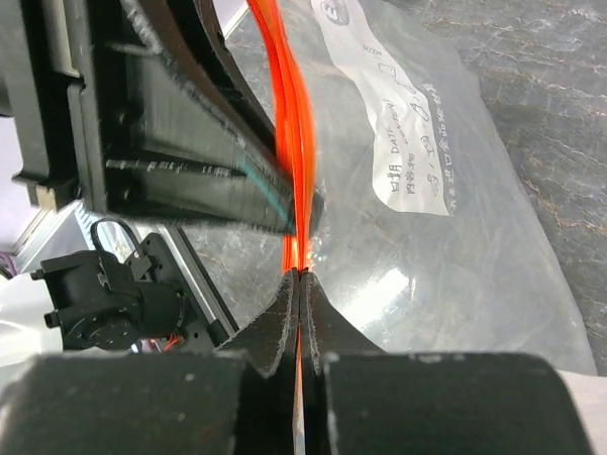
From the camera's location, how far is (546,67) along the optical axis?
1.058 feet

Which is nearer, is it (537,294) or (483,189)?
(537,294)

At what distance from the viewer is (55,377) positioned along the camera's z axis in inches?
1.29

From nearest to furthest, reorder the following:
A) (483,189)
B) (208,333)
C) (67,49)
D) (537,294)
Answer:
(67,49) < (537,294) < (483,189) < (208,333)

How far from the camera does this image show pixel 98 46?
4.72 inches

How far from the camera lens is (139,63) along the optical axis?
0.428ft

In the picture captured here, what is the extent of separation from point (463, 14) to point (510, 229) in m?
0.208

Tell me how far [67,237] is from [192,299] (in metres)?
0.282

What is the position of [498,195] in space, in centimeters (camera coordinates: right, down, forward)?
(16.1, -2.7, 32.3)

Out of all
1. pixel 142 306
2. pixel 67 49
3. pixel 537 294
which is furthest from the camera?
pixel 142 306

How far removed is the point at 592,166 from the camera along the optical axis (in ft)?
0.969

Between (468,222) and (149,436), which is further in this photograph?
(468,222)

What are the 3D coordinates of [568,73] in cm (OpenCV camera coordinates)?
(21.4, -12.5, 31.4)

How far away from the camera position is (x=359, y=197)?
384 mm

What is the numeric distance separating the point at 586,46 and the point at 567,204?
130 mm

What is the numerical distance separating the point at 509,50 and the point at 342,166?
17.7 centimetres

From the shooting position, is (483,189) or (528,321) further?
(483,189)

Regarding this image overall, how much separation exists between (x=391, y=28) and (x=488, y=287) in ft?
0.881

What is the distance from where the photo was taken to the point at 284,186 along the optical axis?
0.146 m

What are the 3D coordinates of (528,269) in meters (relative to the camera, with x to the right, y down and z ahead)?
(0.175, 0.033, 0.303)

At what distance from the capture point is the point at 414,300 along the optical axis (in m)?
0.346

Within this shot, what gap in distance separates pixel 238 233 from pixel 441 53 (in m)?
0.275

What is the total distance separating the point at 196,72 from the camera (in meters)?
0.131
